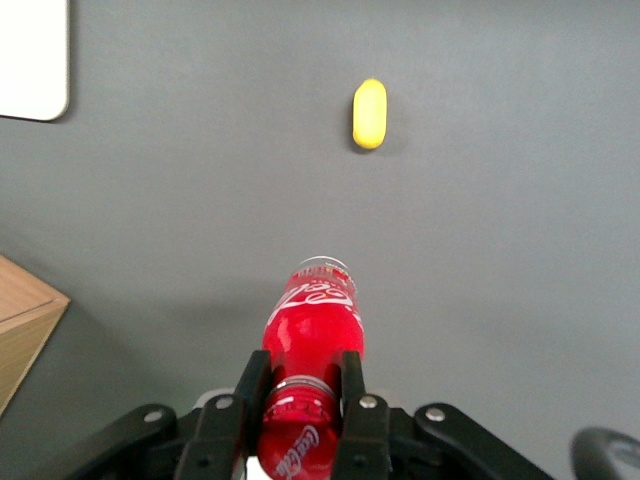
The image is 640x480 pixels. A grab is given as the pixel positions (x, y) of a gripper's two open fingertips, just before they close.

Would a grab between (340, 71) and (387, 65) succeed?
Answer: No

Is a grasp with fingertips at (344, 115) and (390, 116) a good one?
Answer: Yes

